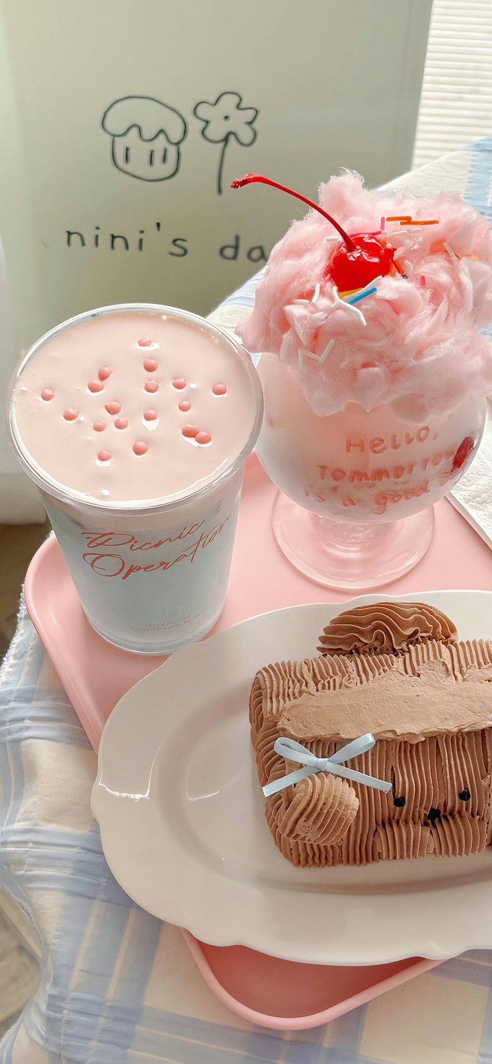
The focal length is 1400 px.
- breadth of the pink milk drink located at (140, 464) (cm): 8.6
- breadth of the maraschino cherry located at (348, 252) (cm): 1.9
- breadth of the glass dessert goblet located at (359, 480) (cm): 7.5
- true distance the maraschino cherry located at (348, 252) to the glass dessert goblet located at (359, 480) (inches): 3.6
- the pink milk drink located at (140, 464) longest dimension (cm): 13.2
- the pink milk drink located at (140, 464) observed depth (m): 0.517
